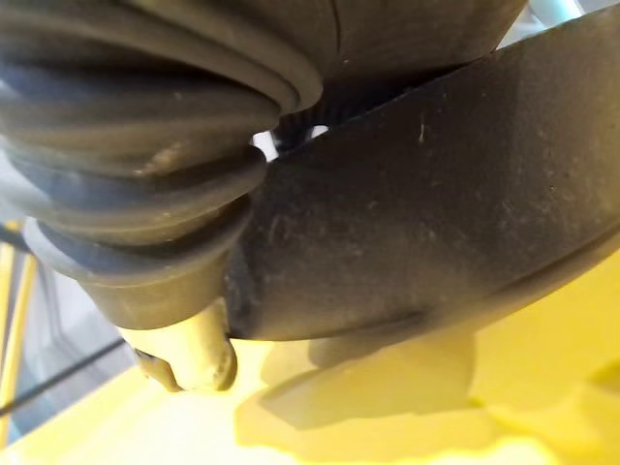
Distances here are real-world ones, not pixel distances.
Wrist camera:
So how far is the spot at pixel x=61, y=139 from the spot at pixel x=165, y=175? That's roughly 1.3 centimeters.
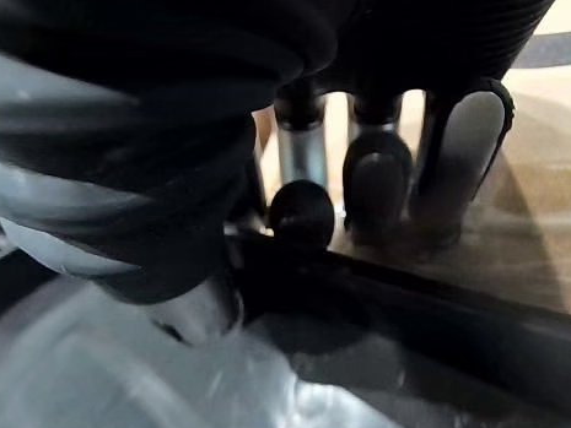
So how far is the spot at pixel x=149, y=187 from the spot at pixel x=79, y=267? That's roughly 2.2 centimeters.
